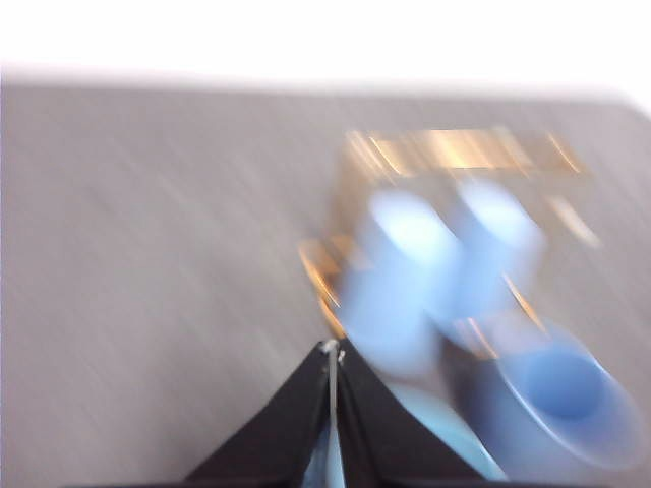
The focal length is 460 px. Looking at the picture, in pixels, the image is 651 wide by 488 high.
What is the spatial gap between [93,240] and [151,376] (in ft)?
0.570

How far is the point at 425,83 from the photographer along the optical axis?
87.5 cm

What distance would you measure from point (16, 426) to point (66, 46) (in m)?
0.540

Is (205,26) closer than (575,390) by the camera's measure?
No

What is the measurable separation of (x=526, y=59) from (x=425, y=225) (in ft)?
2.374

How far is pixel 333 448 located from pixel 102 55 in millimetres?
707

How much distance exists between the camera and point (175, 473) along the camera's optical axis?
0.338m

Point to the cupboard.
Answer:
(458, 147)

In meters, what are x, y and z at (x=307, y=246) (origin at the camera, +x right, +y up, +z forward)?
(-0.029, -0.002, 0.525)

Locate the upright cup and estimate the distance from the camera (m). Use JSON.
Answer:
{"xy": [565, 398], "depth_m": 0.361}

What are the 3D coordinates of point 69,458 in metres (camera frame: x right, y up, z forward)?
(-0.188, -0.153, 0.331)

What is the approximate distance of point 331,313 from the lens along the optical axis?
0.464m

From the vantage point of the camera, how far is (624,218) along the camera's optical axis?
26.75 inches

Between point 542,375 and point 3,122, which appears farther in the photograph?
point 3,122

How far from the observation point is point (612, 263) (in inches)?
23.59

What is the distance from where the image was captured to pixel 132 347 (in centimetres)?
40.0

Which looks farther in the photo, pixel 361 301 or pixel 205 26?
pixel 205 26

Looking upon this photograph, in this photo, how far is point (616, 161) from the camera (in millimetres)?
801

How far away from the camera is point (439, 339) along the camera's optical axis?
0.467 meters
